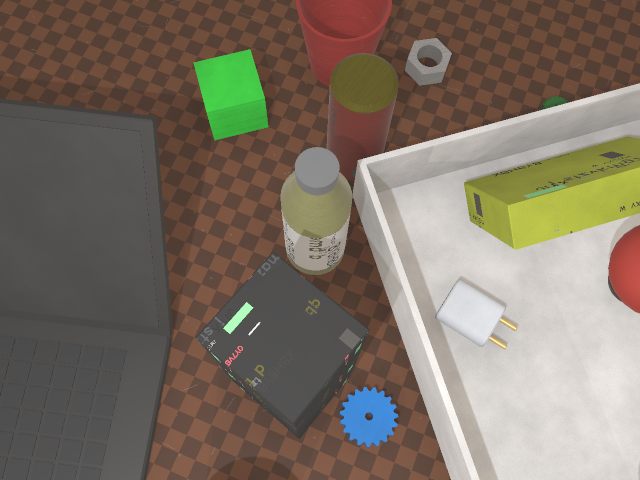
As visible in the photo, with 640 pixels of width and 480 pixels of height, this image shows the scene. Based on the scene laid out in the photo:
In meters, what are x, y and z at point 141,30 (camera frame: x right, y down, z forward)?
(-0.182, -0.213, 0.682)

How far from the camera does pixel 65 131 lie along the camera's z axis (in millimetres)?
457

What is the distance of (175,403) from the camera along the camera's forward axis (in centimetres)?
56.3

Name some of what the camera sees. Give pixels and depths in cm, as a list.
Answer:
- cube [232, 94]: 59.9 cm
- can [360, 109]: 50.7 cm

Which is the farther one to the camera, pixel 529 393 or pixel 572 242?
pixel 572 242

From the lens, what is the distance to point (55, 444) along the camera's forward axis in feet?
1.77

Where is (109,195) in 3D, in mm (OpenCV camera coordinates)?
(-153, -32, 486)

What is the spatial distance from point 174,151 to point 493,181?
11.70 inches

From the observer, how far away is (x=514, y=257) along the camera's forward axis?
0.61 metres

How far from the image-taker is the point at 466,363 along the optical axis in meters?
0.57

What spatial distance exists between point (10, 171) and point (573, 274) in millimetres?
473

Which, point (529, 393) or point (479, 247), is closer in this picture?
point (529, 393)

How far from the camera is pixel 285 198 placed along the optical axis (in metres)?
0.49

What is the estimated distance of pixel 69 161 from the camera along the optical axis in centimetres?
47.1

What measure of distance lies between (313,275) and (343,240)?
0.216 feet

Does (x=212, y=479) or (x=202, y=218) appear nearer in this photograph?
(x=212, y=479)

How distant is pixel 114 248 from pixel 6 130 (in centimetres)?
11.4

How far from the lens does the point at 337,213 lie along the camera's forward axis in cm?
48.3
